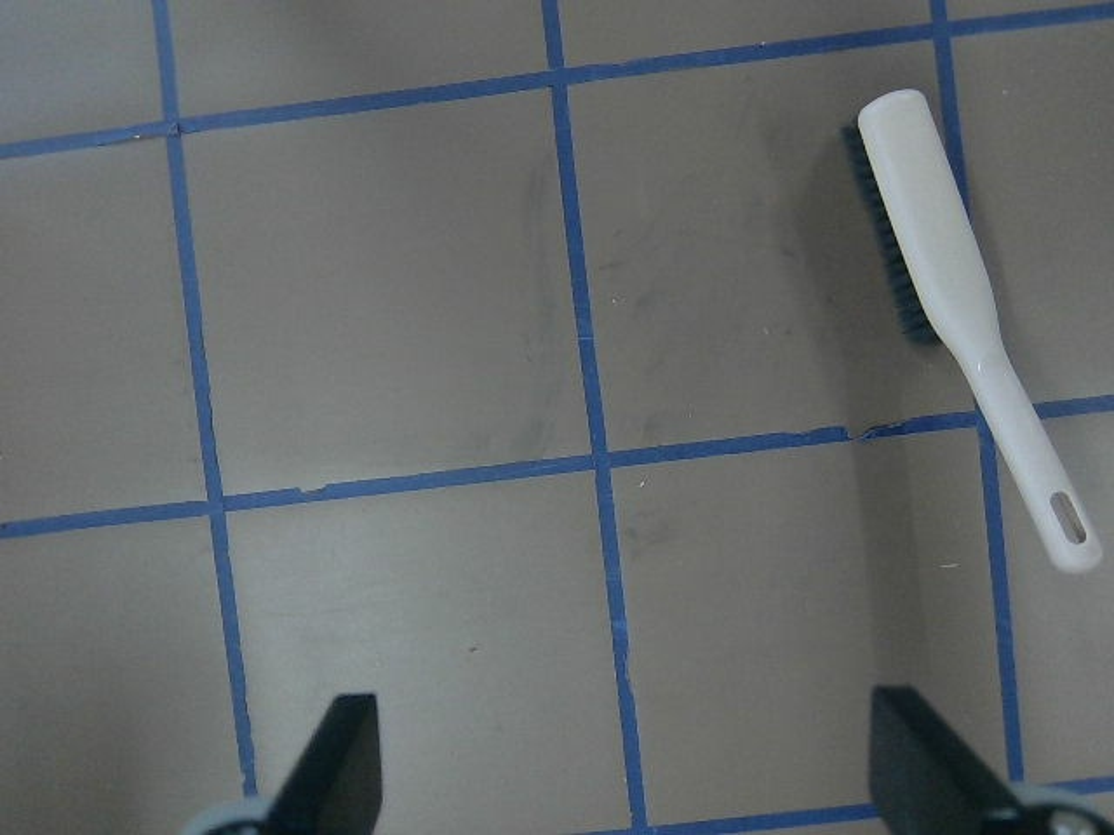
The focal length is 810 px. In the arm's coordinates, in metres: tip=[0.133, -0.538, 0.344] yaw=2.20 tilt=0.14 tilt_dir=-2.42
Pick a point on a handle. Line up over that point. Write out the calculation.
Handle: pixel (1066, 529)
Where the gripper would land: (594, 532)
Gap right in the picture ≈ 0.241 m
Gap up in the picture ≈ 0.006 m
Picture right, in the arm's axes = (cos(yaw), sin(yaw)) = (cos(2.20), sin(2.20)) = (-0.589, 0.808)
Picture up, in the arm's axes = (-sin(yaw), cos(yaw)) = (-0.808, -0.589)
Move = gap right × picture right + gap up × picture up = 0.241 × (-0.589, 0.808) + 0.006 × (-0.808, -0.589) = (-0.147, 0.191) m
Target = tip + move = (0.133, -0.538) + (-0.147, 0.191) = (-0.014, -0.347) m
Length of the move = √((-0.147)² + 0.191²) = 0.241 m
Lined up already (within 0.02 m)? 0.241 ≥ 0.02, so no
